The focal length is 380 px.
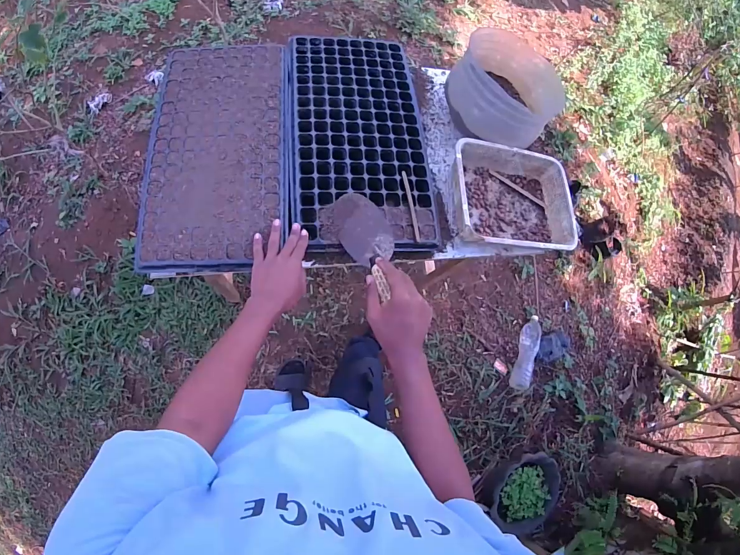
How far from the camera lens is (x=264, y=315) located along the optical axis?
1.656 ft

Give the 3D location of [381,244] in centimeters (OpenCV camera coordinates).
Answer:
(2.0, -5.4, 62.9)

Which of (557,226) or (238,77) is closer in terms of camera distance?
(238,77)

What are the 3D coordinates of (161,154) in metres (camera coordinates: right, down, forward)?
(-0.387, -0.237, 0.622)

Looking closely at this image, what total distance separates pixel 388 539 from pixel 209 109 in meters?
0.760

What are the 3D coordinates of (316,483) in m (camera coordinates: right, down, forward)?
(-0.038, 0.169, 0.279)

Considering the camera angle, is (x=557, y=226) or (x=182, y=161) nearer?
(x=182, y=161)

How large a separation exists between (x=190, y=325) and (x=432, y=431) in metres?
1.127

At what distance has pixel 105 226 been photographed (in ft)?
3.972

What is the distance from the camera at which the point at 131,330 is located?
123.0cm

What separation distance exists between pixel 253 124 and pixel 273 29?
135.6 cm

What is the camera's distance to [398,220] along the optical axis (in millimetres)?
700

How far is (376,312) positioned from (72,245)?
4.419ft

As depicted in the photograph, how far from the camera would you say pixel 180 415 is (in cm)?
34.0

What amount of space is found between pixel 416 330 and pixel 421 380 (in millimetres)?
65

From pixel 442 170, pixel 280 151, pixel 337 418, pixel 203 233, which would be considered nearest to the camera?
pixel 337 418

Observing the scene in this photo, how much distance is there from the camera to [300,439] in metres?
0.354

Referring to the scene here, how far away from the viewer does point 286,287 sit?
1.825 ft

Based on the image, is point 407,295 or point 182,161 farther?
point 182,161

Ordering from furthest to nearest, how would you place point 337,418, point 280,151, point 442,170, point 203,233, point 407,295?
point 442,170, point 280,151, point 203,233, point 407,295, point 337,418

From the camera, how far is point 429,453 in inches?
16.78

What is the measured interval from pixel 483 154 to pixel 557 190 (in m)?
0.207

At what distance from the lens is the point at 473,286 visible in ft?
5.060
